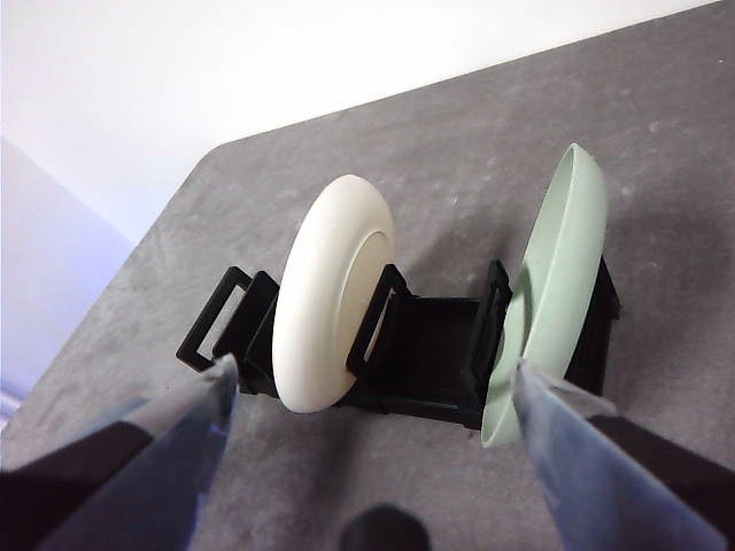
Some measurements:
Prompt: How far does the TCP still need to travel forward to reach the level of the rack at (424, 344)? Answer in meters. A rough figure will do. Answer in JSON.
Response: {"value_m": 0.31}

Prompt: What side-to-side motion aligns the claw with the rack at (424, 344)? Answer in meters. A rough figure will do. Answer in JSON. Positive means left.
Response: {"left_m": -0.04}

